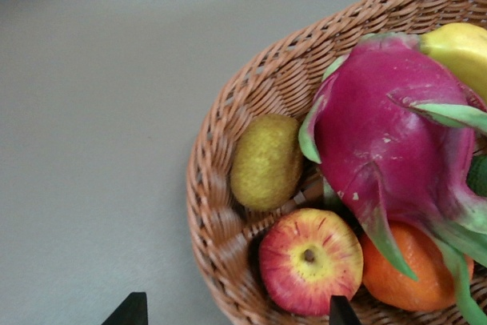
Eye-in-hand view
A scanner reads this picture one horizontal line at a time, beginning with the top line. Which of the orange fruit at column 430, row 292 or the banana does it reach first? The banana.
With the photo rotated by two full turns, is the apple to the right or left of the orange fruit at column 430, row 292? Left.
Taking the gripper as zero, is the apple's sideways error toward the camera's right or left? Right.
If this photo were rotated 180 degrees, would the banana end up left of centre? Yes.
Would shifting the orange fruit at column 430, row 292 a little to the left in the picture bring it closer to the brownish-yellow oval fruit at column 269, row 159 there? Yes.
In standard image coordinates, where y grows downward, which of the orange fruit at column 430, row 292 or the banana has the larger y value? The orange fruit.
